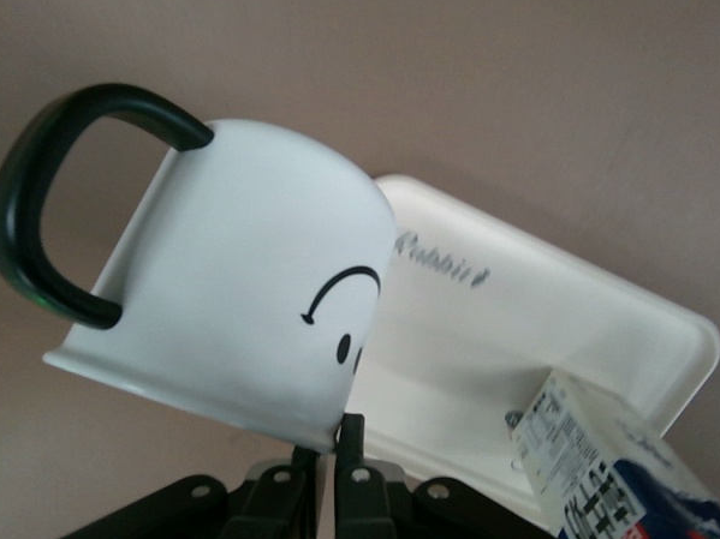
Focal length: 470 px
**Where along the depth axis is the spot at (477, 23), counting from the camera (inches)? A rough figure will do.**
~12 inches

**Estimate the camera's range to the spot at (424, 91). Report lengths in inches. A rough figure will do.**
~13 inches

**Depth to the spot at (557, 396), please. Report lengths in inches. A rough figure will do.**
~14 inches

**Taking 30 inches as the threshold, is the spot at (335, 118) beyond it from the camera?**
nope

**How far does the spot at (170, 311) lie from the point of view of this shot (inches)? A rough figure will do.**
~5 inches

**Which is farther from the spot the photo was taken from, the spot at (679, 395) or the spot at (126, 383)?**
the spot at (679, 395)

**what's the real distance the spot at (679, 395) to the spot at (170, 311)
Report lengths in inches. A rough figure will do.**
~16 inches

